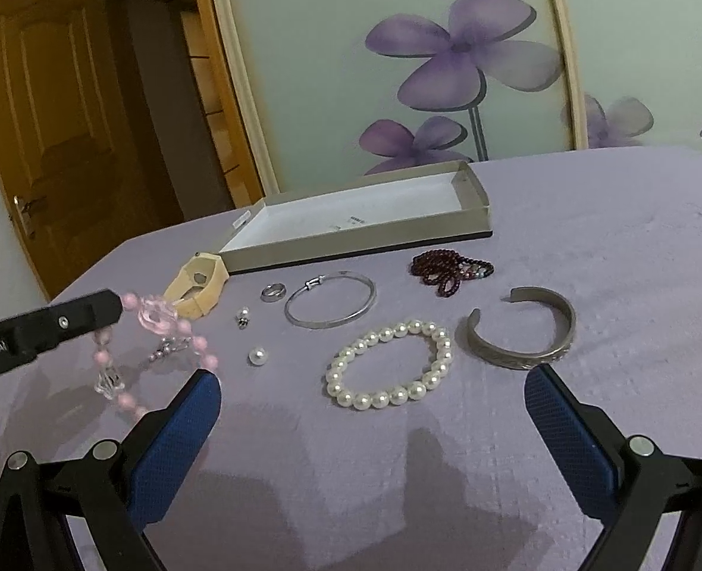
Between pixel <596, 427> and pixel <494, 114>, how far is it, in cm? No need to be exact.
88 cm
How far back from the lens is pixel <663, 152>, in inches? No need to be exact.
16 in
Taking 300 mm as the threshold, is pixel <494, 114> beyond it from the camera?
yep
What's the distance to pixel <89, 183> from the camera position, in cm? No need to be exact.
127 cm
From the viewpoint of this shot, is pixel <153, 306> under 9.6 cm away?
nope
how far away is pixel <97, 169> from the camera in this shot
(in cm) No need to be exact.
131 cm
